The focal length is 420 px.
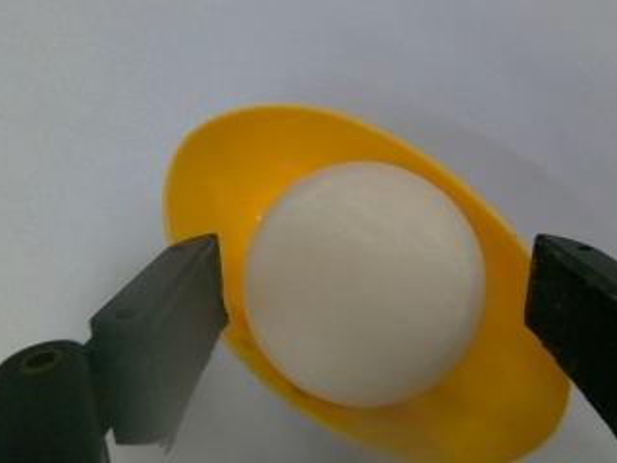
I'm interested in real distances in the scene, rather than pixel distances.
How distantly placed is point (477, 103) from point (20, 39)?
0.233 m

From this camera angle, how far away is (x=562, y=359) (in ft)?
0.261

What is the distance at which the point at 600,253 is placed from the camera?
79 millimetres

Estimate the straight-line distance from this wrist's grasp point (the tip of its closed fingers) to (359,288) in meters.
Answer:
0.010

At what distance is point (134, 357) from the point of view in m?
0.066

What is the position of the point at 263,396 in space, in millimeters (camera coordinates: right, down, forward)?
(-18, 66, 169)

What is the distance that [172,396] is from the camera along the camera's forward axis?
73 mm

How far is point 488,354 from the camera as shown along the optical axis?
119 millimetres

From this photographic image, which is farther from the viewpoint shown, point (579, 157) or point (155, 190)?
point (155, 190)

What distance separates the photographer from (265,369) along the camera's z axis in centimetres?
11.7

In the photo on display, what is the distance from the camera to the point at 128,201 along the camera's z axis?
197 mm

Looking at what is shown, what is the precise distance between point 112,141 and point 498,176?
0.574 feet

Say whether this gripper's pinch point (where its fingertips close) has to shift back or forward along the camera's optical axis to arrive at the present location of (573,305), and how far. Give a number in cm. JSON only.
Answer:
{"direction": "back", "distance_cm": 3.6}

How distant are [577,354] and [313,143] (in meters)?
0.095

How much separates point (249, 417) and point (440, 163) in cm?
12.9

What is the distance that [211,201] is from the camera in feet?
0.473

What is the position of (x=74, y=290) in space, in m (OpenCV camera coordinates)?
(-0.105, 0.026, 0.195)

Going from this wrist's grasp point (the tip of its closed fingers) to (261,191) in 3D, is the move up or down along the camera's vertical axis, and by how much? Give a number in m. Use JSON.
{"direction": "up", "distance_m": 0.021}

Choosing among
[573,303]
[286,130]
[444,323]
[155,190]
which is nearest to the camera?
[573,303]

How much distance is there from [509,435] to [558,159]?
0.110 metres

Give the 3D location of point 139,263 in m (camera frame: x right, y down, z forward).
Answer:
(-0.074, 0.014, 0.190)

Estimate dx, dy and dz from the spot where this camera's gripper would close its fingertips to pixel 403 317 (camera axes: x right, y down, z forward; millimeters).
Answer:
(9, 17, 0)

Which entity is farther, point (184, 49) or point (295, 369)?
point (184, 49)

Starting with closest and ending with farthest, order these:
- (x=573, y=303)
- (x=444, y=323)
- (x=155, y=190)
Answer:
(x=573, y=303) < (x=444, y=323) < (x=155, y=190)

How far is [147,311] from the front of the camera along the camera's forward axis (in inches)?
2.68

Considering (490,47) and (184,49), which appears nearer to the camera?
(490,47)

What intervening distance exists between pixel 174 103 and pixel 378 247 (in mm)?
137
